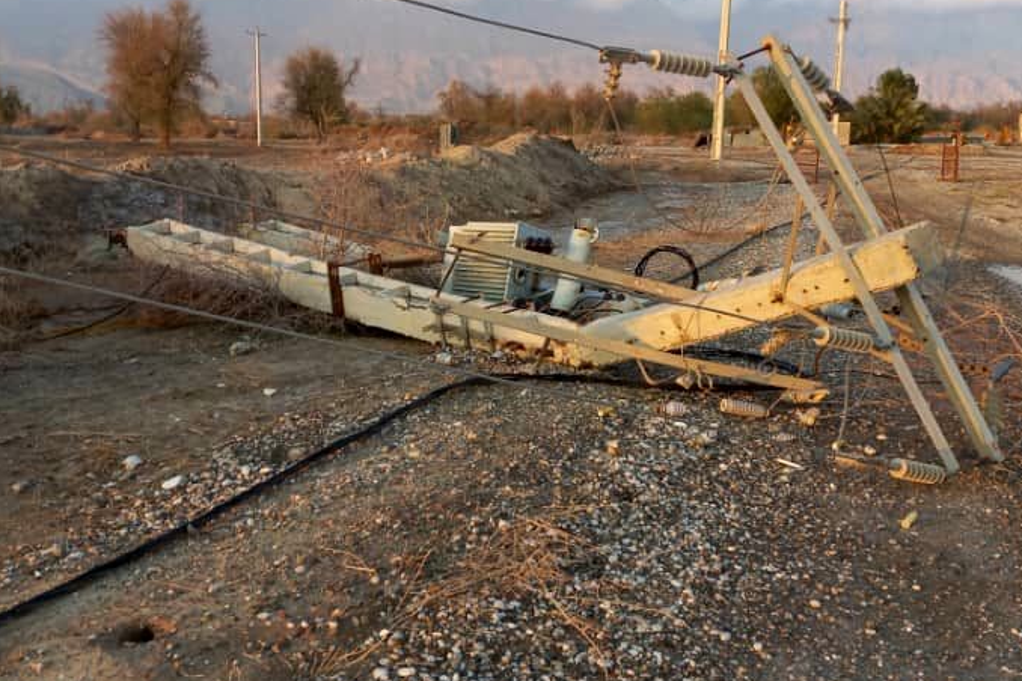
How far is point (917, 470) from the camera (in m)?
5.76
